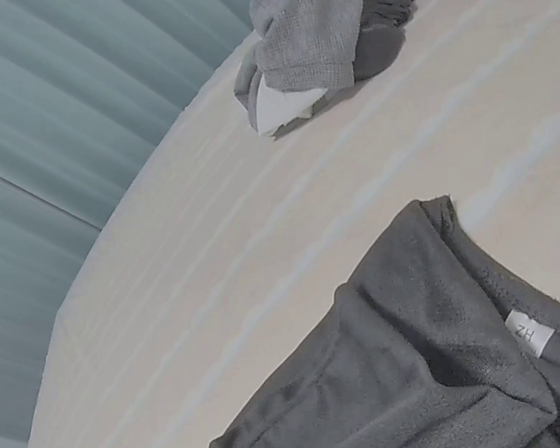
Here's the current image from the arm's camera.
[INFO] real distance the spot at pixel (245,385) to the spot at pixel (220,263): 14.5 centimeters
[INFO] depth at the spot at pixel (427,112): 24.5 centimeters
[INFO] depth offset the spot at pixel (389,76) relative to the spot at pixel (245,385): 9.4 centimeters
[INFO] the spot at pixel (423,263) depth from viewpoint: 15.5 centimeters
[INFO] distance from the spot at pixel (314,177) to the spot at pixel (423,263): 15.9 centimeters
[INFO] closer to viewer the spot at pixel (314,177) vs the spot at pixel (66,192): The spot at pixel (314,177)
[INFO] lens-to-spot at pixel (220,263) distance: 34.7 centimeters
